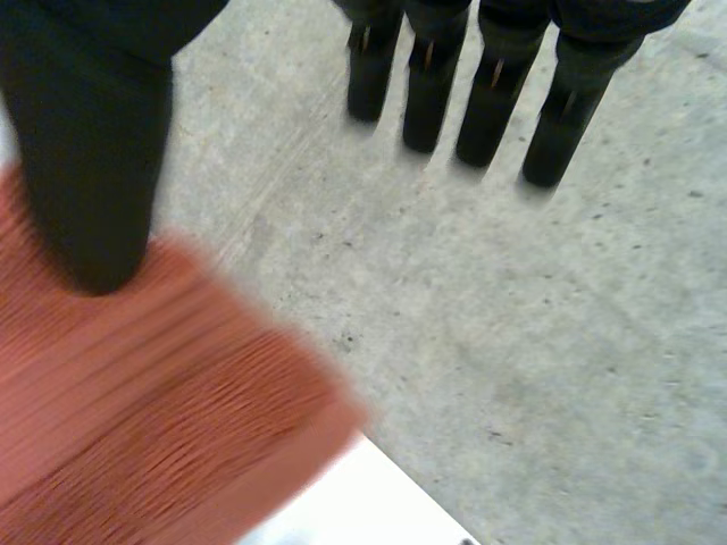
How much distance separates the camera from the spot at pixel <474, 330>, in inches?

20.5 inches

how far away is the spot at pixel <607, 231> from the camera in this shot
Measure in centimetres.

48.6 centimetres

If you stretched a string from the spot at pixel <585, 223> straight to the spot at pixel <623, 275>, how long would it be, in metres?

0.069 metres

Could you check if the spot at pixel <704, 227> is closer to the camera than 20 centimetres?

no

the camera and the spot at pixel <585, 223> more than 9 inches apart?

yes

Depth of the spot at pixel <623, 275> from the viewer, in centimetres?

48.2 centimetres

